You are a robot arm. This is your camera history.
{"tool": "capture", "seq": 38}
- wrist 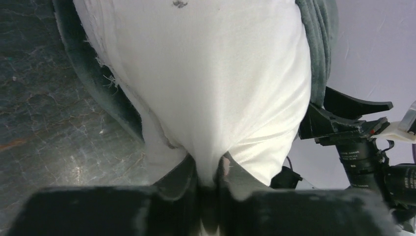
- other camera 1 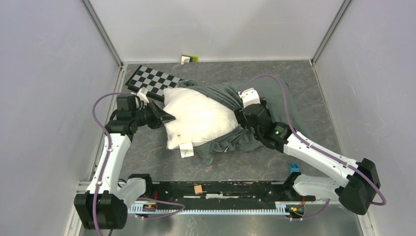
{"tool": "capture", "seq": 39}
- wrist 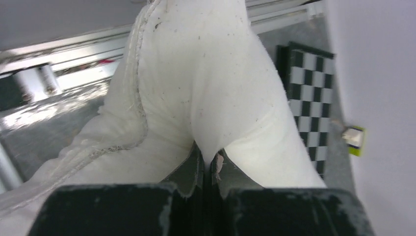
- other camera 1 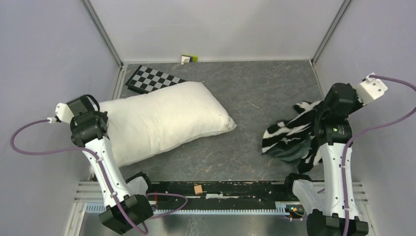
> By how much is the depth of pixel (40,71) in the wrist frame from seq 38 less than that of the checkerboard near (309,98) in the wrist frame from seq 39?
26.7 cm
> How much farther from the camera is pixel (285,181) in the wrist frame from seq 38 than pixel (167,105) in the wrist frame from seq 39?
44.8 cm
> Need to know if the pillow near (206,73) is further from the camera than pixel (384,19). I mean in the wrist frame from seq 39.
no
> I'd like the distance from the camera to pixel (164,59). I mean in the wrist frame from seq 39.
13.1 cm
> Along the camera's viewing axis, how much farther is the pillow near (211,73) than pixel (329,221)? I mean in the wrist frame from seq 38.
10.7 cm
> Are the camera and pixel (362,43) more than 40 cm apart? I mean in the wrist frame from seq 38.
yes
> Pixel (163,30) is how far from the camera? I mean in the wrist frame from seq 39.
12.8 cm
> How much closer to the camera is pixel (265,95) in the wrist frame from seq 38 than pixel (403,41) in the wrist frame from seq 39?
29.0 cm
